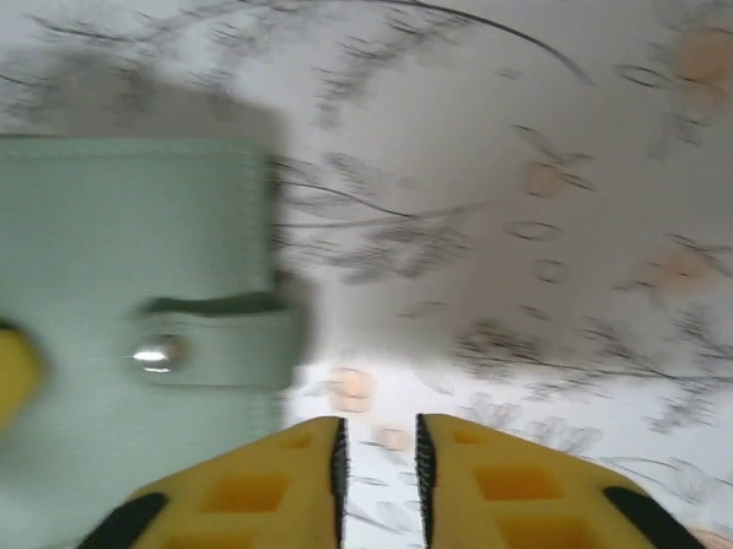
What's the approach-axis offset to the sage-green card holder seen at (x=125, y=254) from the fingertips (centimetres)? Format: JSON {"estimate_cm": 2.6}
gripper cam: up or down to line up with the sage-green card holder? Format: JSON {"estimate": "up"}
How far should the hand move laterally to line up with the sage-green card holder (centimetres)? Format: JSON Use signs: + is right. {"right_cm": -5.6}
